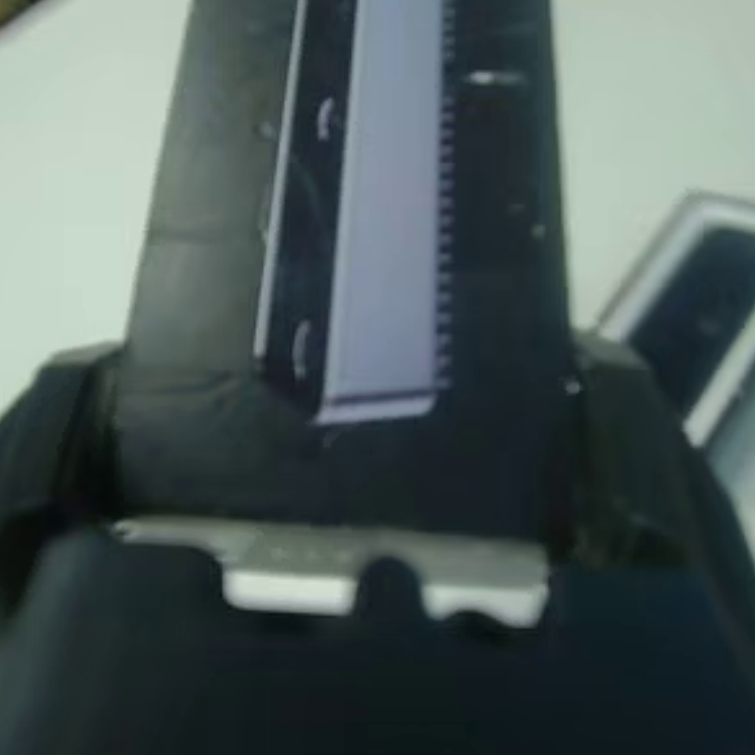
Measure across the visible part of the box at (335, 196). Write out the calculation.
Physical span ≈ 5.7 cm
Edge pixels: (155, 187), (560, 209)
Apparent span = √((560 - 155)² + (209 - 187)²) = 406 px
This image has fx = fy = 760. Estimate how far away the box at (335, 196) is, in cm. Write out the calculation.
Depth = focal length · physical span / apparent span = 760 · 5.7 / 406 = 10.7 cm
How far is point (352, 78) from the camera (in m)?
0.114
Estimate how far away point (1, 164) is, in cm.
46.9
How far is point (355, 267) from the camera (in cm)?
10.2
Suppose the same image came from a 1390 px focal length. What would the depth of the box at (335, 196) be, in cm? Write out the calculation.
Depth = focal length · physical span / apparent span = 1390 · 5.7 / 406 = 19.5 cm
